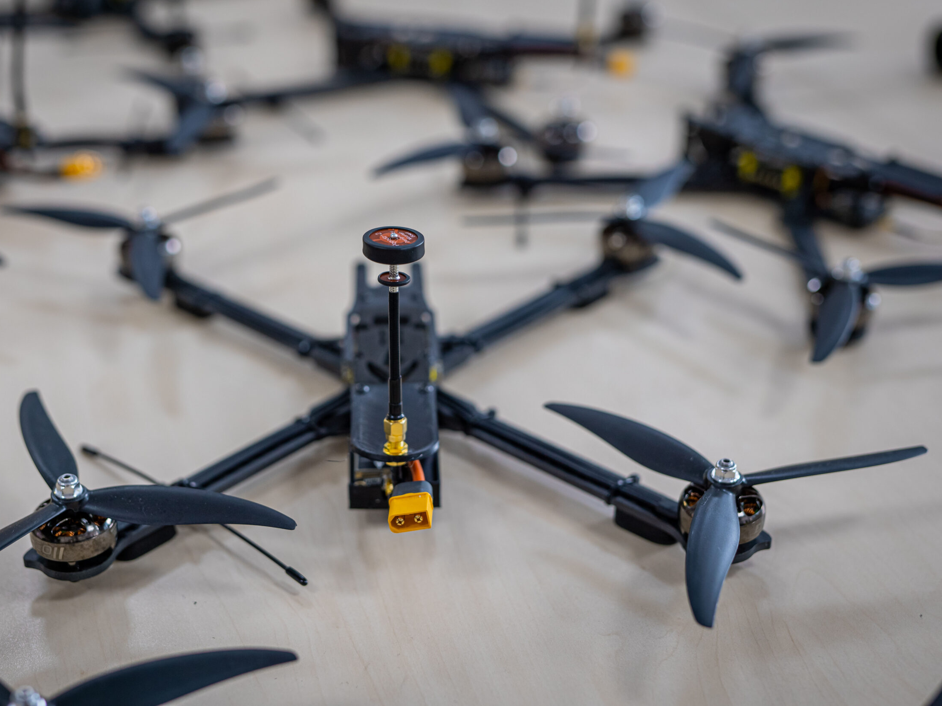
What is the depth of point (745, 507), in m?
0.59
